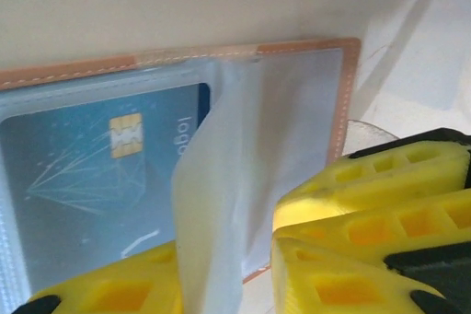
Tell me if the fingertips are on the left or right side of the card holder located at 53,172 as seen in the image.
Right
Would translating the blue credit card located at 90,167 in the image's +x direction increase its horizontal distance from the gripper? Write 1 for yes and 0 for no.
0
